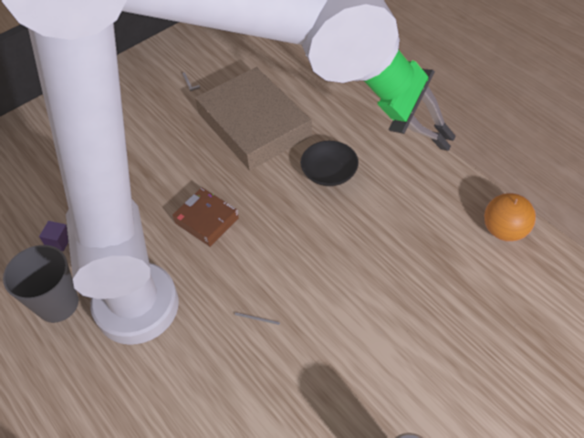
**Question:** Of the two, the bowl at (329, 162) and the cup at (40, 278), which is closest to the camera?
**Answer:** the cup

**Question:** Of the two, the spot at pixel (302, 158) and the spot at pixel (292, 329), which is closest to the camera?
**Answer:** the spot at pixel (292, 329)

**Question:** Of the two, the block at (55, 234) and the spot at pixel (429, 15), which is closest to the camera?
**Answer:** the block at (55, 234)

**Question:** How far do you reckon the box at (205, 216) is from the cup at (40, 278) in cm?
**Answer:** 27.0 centimeters

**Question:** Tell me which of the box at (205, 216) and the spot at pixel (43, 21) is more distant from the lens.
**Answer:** the box at (205, 216)

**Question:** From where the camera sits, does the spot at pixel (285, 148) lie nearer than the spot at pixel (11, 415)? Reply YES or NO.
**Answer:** NO

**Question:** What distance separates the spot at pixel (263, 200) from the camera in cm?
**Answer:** 111.3 centimeters

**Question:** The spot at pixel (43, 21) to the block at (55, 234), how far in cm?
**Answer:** 58.1 centimeters

